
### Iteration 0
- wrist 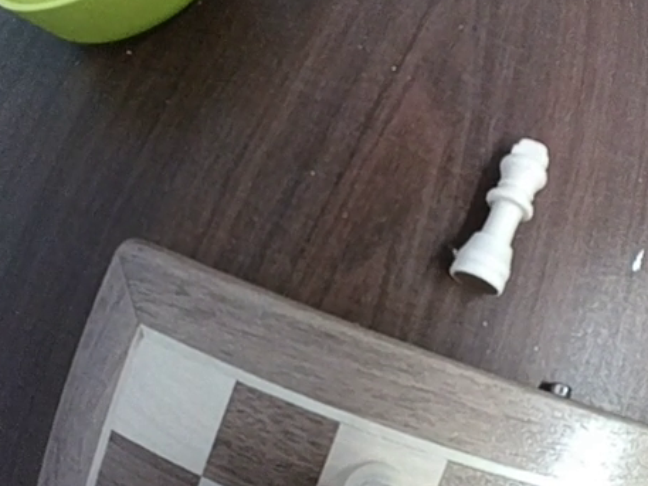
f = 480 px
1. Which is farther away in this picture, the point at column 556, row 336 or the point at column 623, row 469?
The point at column 556, row 336

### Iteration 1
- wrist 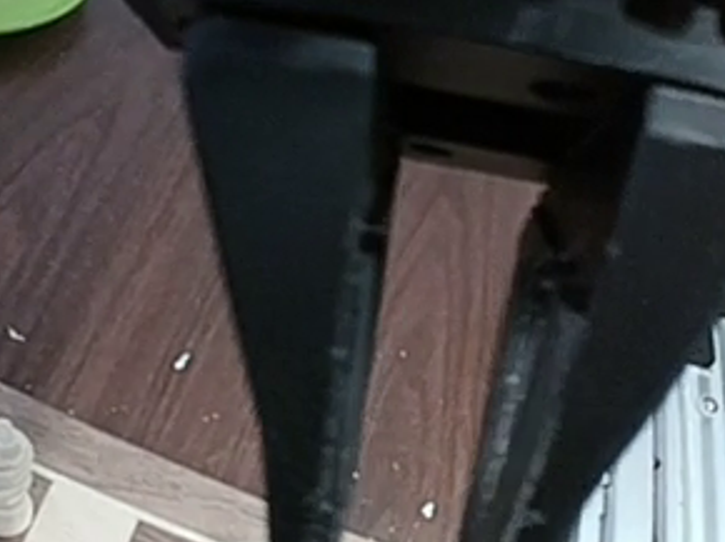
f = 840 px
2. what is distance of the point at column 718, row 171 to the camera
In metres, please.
0.078 metres
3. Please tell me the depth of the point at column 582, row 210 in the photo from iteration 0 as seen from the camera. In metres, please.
0.153 metres
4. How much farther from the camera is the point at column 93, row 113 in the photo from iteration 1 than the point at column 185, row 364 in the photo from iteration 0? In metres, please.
0.282 metres
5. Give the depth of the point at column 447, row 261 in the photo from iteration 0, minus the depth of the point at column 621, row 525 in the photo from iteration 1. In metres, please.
-0.210 metres
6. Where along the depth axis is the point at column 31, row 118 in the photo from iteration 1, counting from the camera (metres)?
0.391 metres
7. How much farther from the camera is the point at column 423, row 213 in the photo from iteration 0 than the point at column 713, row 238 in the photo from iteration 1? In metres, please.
0.078 metres
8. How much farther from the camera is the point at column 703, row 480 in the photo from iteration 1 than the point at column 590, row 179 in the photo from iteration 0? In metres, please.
0.239 metres
